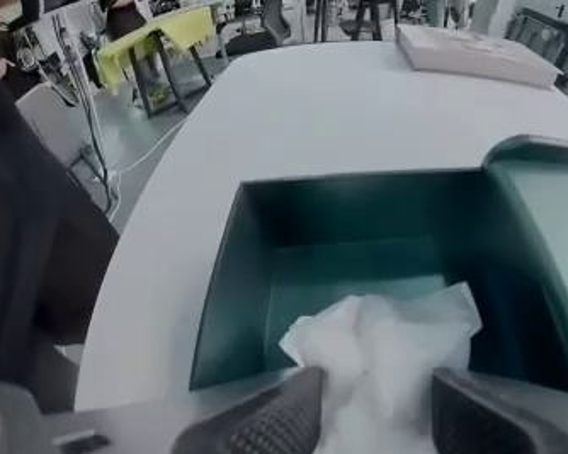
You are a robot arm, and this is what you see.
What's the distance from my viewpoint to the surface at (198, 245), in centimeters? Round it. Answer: Estimated at 19 centimeters.
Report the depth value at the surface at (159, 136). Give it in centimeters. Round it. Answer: 198 centimeters, roughly.
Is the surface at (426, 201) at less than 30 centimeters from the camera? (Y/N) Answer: Y
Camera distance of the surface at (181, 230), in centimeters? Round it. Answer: Roughly 21 centimeters.
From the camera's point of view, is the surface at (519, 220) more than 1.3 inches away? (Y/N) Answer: Y
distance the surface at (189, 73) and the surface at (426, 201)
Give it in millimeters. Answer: Best guess: 3253 millimeters.
